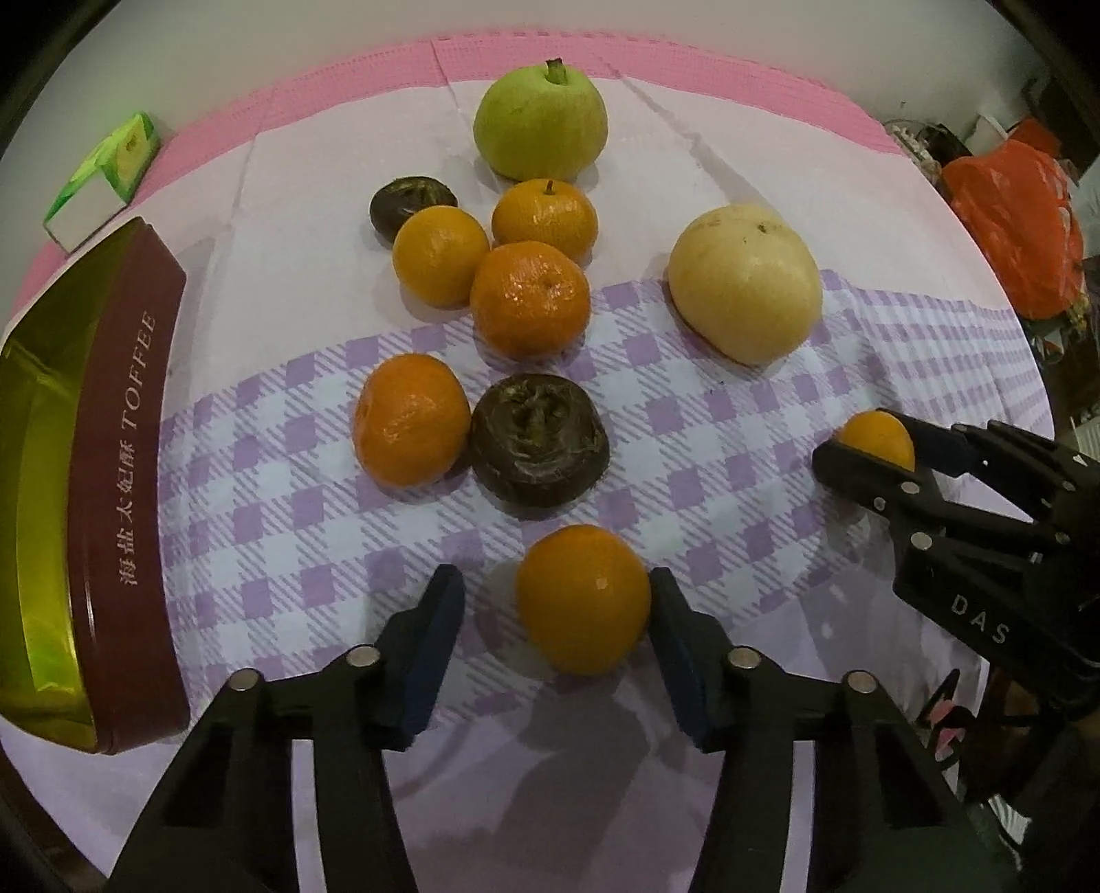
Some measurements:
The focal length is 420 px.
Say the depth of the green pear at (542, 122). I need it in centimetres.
13.6
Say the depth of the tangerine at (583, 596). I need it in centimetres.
9.6
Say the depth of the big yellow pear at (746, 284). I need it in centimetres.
12.4
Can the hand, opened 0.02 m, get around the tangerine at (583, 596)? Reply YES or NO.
NO.
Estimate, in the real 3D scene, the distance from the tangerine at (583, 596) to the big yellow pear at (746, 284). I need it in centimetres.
11.4
